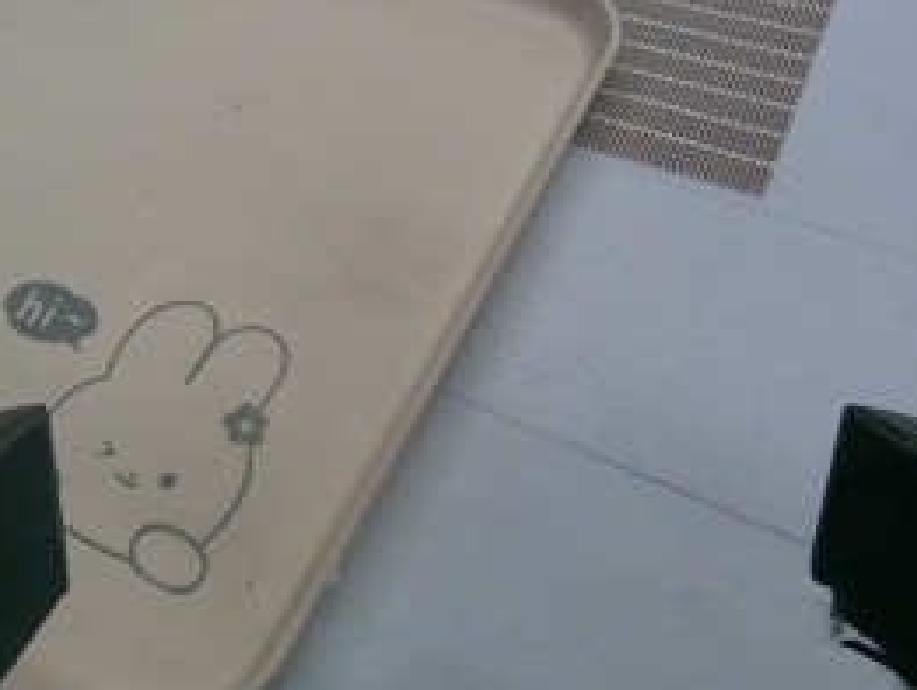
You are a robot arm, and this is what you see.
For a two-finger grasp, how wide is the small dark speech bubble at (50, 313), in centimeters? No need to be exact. about 2 centimeters
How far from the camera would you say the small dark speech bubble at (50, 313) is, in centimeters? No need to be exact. about 22 centimeters
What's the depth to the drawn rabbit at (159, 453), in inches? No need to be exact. about 8 inches
